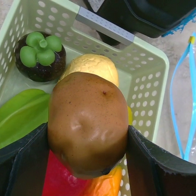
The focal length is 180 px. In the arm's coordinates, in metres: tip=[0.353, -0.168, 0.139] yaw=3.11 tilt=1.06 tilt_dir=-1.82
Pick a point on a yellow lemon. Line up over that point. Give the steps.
Yellow lemon: at (93, 65)
Spot straight below the gripper: (88, 127)
Offset right in the picture: about 0.025 m
Offset up in the picture: about 0.079 m
Picture right, in the arm's axes = (cos(yaw), sin(yaw)) = (cos(3.11), sin(3.11)) = (-1.000, 0.032)
Picture up, in the arm's axes = (-sin(yaw), cos(yaw)) = (-0.032, -1.000)
Move = offset right * picture right + offset up * picture up = 0.025 * (-1.000, 0.032) + 0.079 * (-0.032, -1.000) = (-0.028, -0.078) m
Goal = tip + move = (0.353, -0.168) + (-0.028, -0.078) = (0.325, -0.246) m
Distance to move = sqrt((-0.028)^2 + (-0.078)^2) = 0.083 m
Already lined up (within 0.02 m)? 0.083 >= 0.02, so no
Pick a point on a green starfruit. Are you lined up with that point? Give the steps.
Green starfruit: at (14, 120)
Spot straight below the gripper: (88, 127)
Offset right in the picture: about -0.061 m
Offset up in the picture: about 0.008 m
Picture right, in the arm's axes = (cos(yaw), sin(yaw)) = (cos(3.11), sin(3.11)) = (-1.000, 0.032)
Picture up, in the arm's axes = (-sin(yaw), cos(yaw)) = (-0.032, -1.000)
Move = offset right * picture right + offset up * picture up = -0.061 * (-1.000, 0.032) + 0.008 * (-0.032, -1.000) = (0.061, -0.010) m
Goal = tip + move = (0.353, -0.168) + (0.061, -0.010) = (0.414, -0.178) m
Distance to move = sqrt(0.061^2 + (-0.010)^2) = 0.062 m
Lined up (within 0.02 m)? 0.062 >= 0.02, so no
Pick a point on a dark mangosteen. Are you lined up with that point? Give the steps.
Dark mangosteen: at (40, 57)
Spot straight below the gripper: (88, 127)
Offset right in the picture: about -0.040 m
Offset up in the picture: about 0.080 m
Picture right, in the arm's axes = (cos(yaw), sin(yaw)) = (cos(3.11), sin(3.11)) = (-1.000, 0.032)
Picture up, in the arm's axes = (-sin(yaw), cos(yaw)) = (-0.032, -1.000)
Move = offset right * picture right + offset up * picture up = -0.040 * (-1.000, 0.032) + 0.080 * (-0.032, -1.000) = (0.037, -0.081) m
Goal = tip + move = (0.353, -0.168) + (0.037, -0.081) = (0.390, -0.249) m
Distance to move = sqrt(0.037^2 + (-0.081)^2) = 0.089 m
Lined up (within 0.02 m)? 0.089 >= 0.02, so no
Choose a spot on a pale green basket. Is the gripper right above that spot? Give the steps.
Pale green basket: at (151, 55)
Spot straight below the gripper: (88, 127)
Offset right in the picture: about 0.109 m
Offset up in the picture: about 0.103 m
Picture right, in the arm's axes = (cos(yaw), sin(yaw)) = (cos(3.11), sin(3.11)) = (-1.000, 0.032)
Picture up, in the arm's axes = (-sin(yaw), cos(yaw)) = (-0.032, -1.000)
Move = offset right * picture right + offset up * picture up = 0.109 * (-1.000, 0.032) + 0.103 * (-0.032, -1.000) = (-0.112, -0.100) m
Goal = tip + move = (0.353, -0.168) + (-0.112, -0.100) = (0.241, -0.268) m
Distance to move = sqrt((-0.112)^2 + (-0.100)^2) = 0.150 m
Lined up (within 0.02 m)? 0.150 >= 0.02, so no
